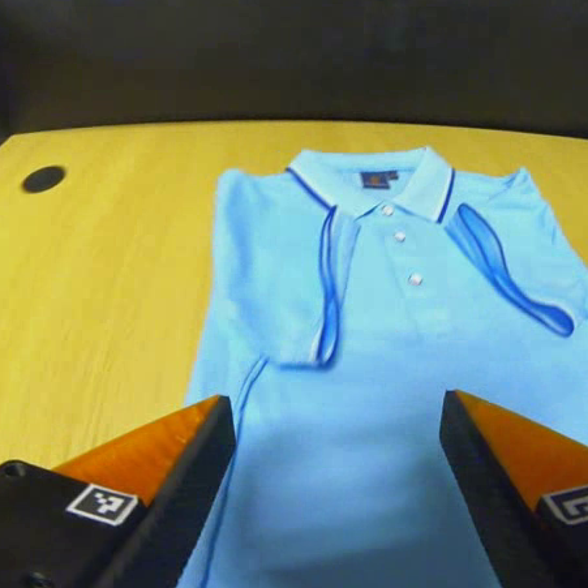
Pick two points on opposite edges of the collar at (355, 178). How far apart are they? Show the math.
Real span ≈ 14.6 cm
Opposite edges: (292, 173), (452, 186)
Span in the image = √((452 - 292)² + (186 - 173)²) = 161 px
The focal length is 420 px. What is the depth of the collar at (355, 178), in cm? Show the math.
Distance from the camera = focal length · real span / span in the image = 420 · 14.6 / 161 = 38.1 cm
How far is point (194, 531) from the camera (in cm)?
8.0
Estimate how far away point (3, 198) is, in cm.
32.2
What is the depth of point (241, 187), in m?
0.345
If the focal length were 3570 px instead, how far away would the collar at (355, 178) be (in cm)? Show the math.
Distance from the camera = focal length · real span / span in the image = 3570 · 14.6 / 161 = 323.7 cm
